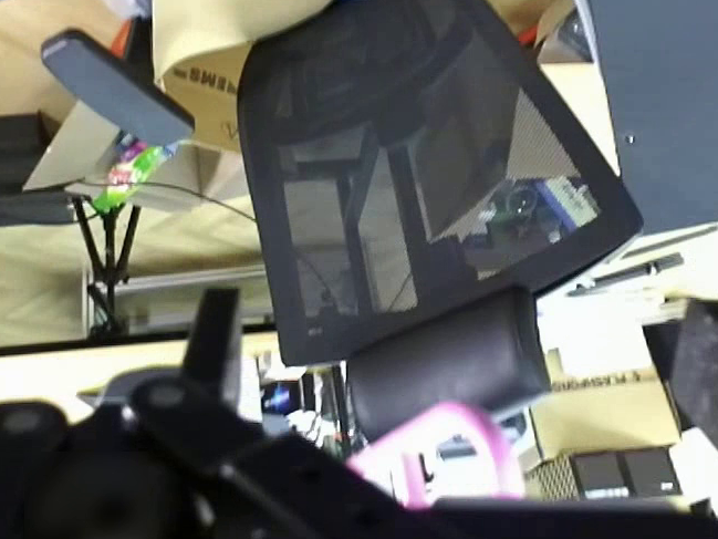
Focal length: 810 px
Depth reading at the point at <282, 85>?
4.1 feet
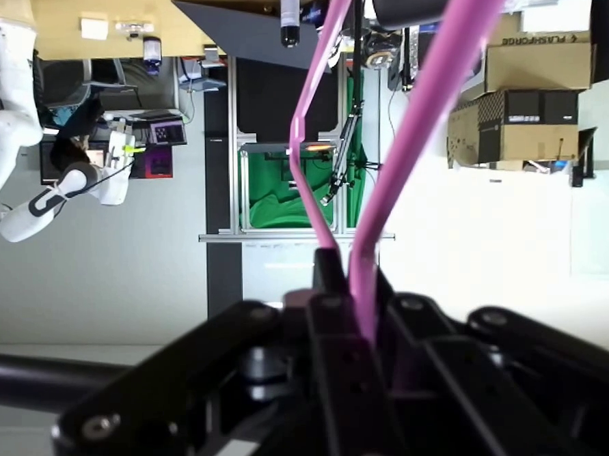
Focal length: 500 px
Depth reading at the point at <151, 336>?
13.9 feet
